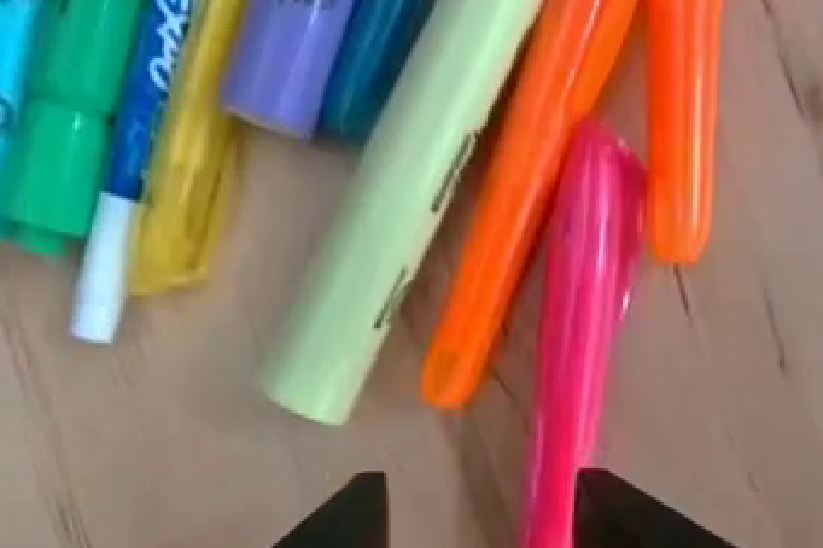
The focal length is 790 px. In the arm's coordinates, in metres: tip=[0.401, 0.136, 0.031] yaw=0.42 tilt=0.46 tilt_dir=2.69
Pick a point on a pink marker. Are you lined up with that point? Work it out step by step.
Pink marker: at (568, 368)
Going straight down, the gripper lands at: (531, 471)
Offset right in the image ≈ 0.007 m
Offset up in the image ≈ 0.019 m
Image right, in the arm's axes = (cos(yaw), sin(yaw)) = (cos(0.42), sin(0.42)) = (0.913, 0.408)
Image up, in the arm's axes = (-sin(yaw), cos(yaw)) = (-0.408, 0.913)
Move = offset right × image right + offset up × image up = 0.007 × (0.913, 0.408) + 0.019 × (-0.408, 0.913) = (-0.001, 0.020) m
Target = tip + move = (0.401, 0.136) + (-0.001, 0.020) = (0.400, 0.156) m
Distance to move = √((-0.001)² + 0.020²) = 0.02002 m
Lined up (within 0.02 m)? 0.02002 ≥ 0.02, so no
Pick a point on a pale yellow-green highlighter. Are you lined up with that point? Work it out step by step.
Pale yellow-green highlighter: at (406, 175)
Going straight down, the gripper lands at: (531, 471)
Offset right in the image ≈ -0.020 m
Offset up in the image ≈ 0.053 m
Image right, in the arm's axes = (cos(yaw), sin(yaw)) = (cos(0.42), sin(0.42)) = (0.913, 0.408)
Image up, in the arm's axes = (-sin(yaw), cos(yaw)) = (-0.408, 0.913)
Move = offset right × image right + offset up × image up = -0.020 × (0.913, 0.408) + 0.053 × (-0.408, 0.913) = (-0.040, 0.040) m
Target = tip + move = (0.401, 0.136) + (-0.040, 0.040) = (0.361, 0.176) m
Distance to move = √((-0.040)² + 0.040²) = 0.057 m
Lined up (within 0.02 m)? 0.057 ≥ 0.02, so no
